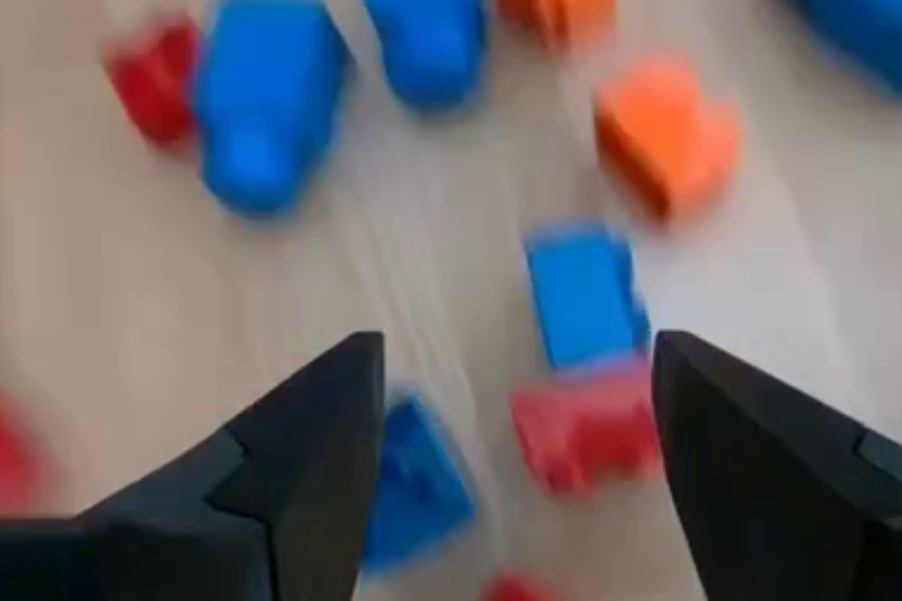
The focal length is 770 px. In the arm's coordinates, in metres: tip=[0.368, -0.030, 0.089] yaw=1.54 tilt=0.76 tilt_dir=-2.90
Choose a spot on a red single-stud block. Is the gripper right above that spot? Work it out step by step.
Red single-stud block: pixel (588, 434)
Going straight down, the gripper lands at: (566, 416)
Error right in the picture ≈ 0.004 m
Error up in the picture ≈ -0.004 m
Picture right, in the arm's axes = (cos(yaw), sin(yaw)) = (cos(1.54), sin(1.54)) = (0.031, 1.000)
Picture up, in the arm's axes = (-sin(yaw), cos(yaw)) = (-1.000, 0.031)
Move = error right × picture right + error up × picture up = 0.004 × (0.031, 1.000) + (-0.004) × (-1.000, 0.031) = (0.004, 0.004) m
Goal = tip + move = (0.368, -0.030) + (0.004, 0.004) = (0.372, -0.026) m
Distance to move = √(0.004² + 0.004²) = 0.006 m
Lined up (within 0.02 m)? 0.006 < 0.02, so yes
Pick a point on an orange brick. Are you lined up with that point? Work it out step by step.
Orange brick: pixel (666, 133)
Going straight down, the gripper lands at: (566, 416)
Error right in the picture ≈ 0.027 m
Error up in the picture ≈ 0.065 m
Picture right, in the arm's axes = (cos(yaw), sin(yaw)) = (cos(1.54), sin(1.54)) = (0.031, 1.000)
Picture up, in the arm's axes = (-sin(yaw), cos(yaw)) = (-1.000, 0.031)
Move = error right × picture right + error up × picture up = 0.027 × (0.031, 1.000) + 0.065 × (-1.000, 0.031) = (-0.064, 0.029) m
Goal = tip + move = (0.368, -0.030) + (-0.064, 0.029) = (0.304, -0.001) m
Distance to move = √((-0.064)² + 0.029²) = 0.070 m
Lined up (within 0.02 m)? 0.070 ≥ 0.02, so no
